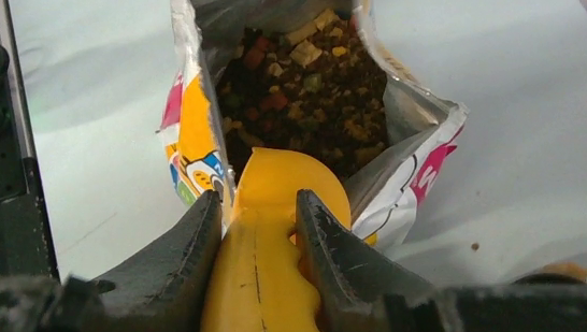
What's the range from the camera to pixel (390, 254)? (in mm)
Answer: I'd say 499 mm.
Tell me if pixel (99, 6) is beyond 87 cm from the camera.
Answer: nope
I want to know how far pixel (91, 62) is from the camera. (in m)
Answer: It's 0.547 m away.
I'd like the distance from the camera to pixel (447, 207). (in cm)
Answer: I'd estimate 51.9 cm.
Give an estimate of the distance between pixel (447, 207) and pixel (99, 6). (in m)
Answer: Roughly 0.491 m in a straight line.
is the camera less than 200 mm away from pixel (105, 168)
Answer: nope
